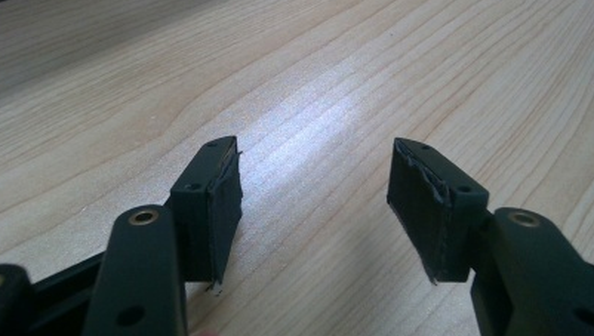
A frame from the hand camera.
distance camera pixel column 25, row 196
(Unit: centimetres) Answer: Roughly 10.3 cm.
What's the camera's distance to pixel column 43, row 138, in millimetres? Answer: Roughly 111 mm.
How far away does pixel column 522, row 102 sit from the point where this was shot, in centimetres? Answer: Roughly 16.2 cm.
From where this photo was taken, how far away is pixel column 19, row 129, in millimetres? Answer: Roughly 111 mm.
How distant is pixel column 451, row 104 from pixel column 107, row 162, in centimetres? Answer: Roughly 14.8 cm.
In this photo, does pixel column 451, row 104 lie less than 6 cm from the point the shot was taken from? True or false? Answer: False.
